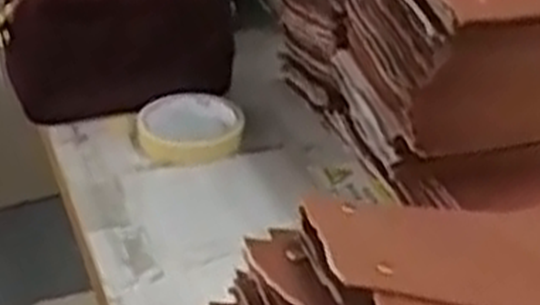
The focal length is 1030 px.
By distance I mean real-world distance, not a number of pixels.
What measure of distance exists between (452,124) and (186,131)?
0.228 meters

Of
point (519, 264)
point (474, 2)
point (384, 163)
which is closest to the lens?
point (519, 264)

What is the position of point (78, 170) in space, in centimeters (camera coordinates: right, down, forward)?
(-15.1, 1.5, 80.8)

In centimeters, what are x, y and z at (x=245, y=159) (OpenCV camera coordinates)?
(-1.9, 0.6, 82.7)

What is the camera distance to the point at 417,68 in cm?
70.2

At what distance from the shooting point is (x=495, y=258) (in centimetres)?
52.6

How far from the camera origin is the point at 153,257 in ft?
2.352

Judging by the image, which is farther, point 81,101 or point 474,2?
point 81,101

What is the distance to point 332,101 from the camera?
840 mm

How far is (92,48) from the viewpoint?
0.863 metres

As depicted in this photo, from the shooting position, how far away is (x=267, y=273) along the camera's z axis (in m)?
0.536

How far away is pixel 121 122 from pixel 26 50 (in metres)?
0.097

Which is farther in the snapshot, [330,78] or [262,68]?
[262,68]

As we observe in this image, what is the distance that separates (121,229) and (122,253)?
0.034 metres

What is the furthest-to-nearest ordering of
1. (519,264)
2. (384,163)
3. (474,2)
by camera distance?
(384,163) > (474,2) > (519,264)

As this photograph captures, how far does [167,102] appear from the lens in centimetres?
87.0

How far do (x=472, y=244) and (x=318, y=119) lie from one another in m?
0.349

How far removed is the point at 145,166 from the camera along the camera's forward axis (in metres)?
0.803

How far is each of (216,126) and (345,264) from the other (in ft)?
1.225

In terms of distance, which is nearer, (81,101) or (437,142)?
(437,142)

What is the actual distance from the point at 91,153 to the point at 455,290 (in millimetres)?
397

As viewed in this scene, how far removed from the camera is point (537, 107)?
724mm

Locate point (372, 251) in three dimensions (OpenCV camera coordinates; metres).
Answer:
(0.049, 0.047, 0.501)
